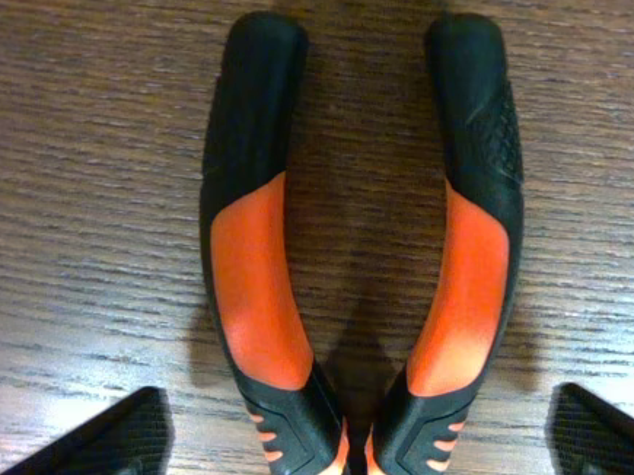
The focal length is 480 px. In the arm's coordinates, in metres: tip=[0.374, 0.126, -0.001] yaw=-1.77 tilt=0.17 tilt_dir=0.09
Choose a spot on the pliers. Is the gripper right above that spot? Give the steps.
Pliers: at (289, 395)
Where the gripper would land: (358, 404)
Error right in the picture ≈ -0.011 m
Error up in the picture ≈ 0.009 m
Picture right, in the arm's axes = (cos(yaw), sin(yaw)) = (cos(-1.77), sin(-1.77)) = (-0.198, -0.980)
Picture up, in the arm's axes = (-sin(yaw), cos(yaw)) = (0.980, -0.198)
Move = error right × picture right + error up × picture up = -0.011 × (-0.198, -0.980) + 0.009 × (0.980, -0.198) = (0.011, 0.009) m
Target = tip + move = (0.374, 0.126) + (0.011, 0.009) = (0.385, 0.135) m
Length of the move = √(0.011² + 0.009²) = 0.014 m
Lined up (within 0.02 m)? 0.014 < 0.02, so yes
